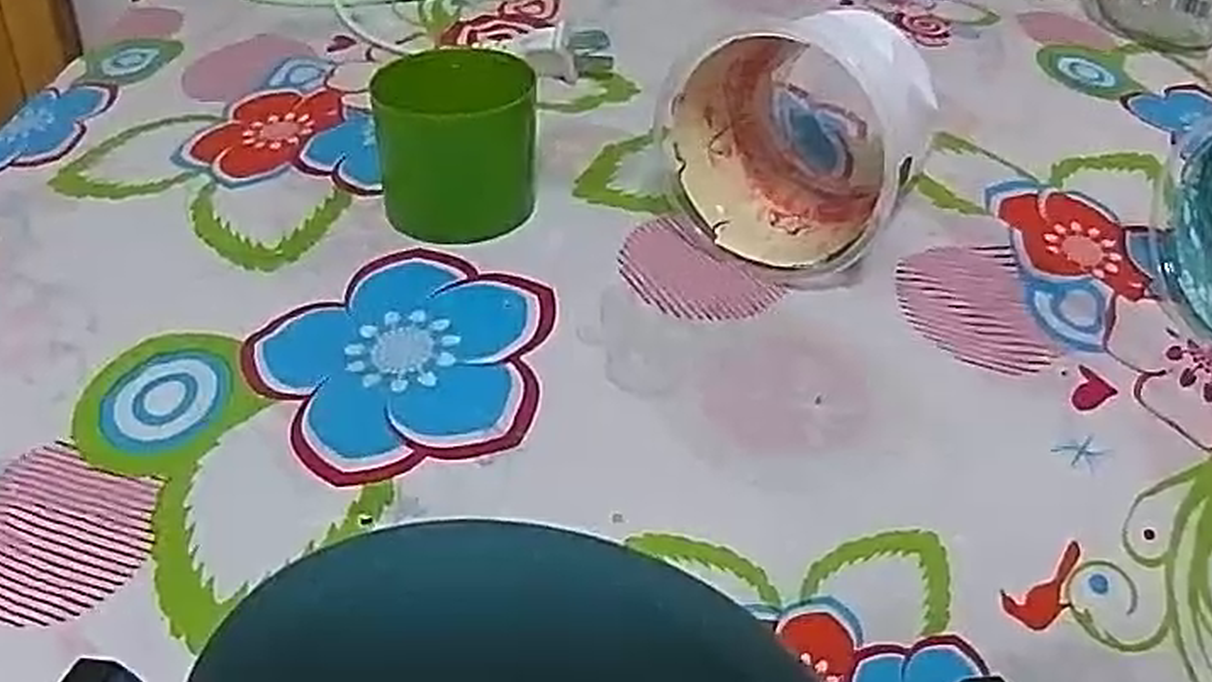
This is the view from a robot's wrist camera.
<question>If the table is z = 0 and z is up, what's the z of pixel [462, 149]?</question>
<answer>Pixel [462, 149] is 31 millimeters above the table.</answer>
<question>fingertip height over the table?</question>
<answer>The fingertips are 69 millimeters off the table.</answer>
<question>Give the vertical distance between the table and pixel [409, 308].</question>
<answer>Relative to the table, the height of pixel [409, 308] is 0 millimeters.</answer>
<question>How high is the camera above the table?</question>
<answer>The camera is 182 millimeters above the table.</answer>
